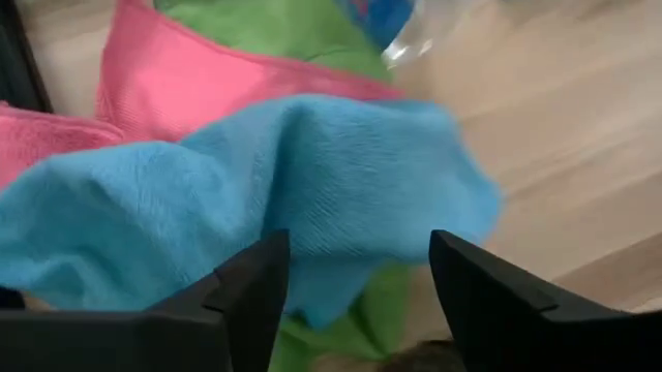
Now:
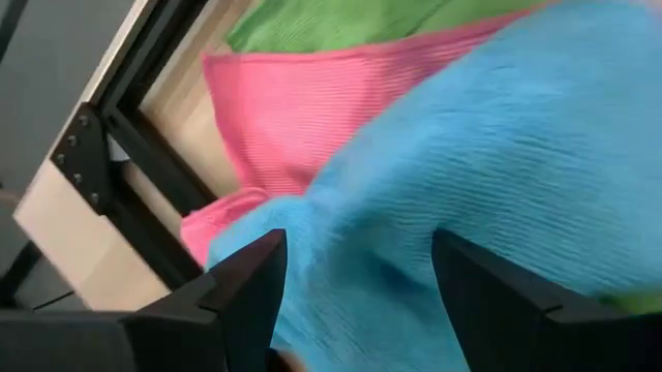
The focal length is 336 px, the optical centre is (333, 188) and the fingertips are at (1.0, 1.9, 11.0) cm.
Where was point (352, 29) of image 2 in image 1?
[265, 44]
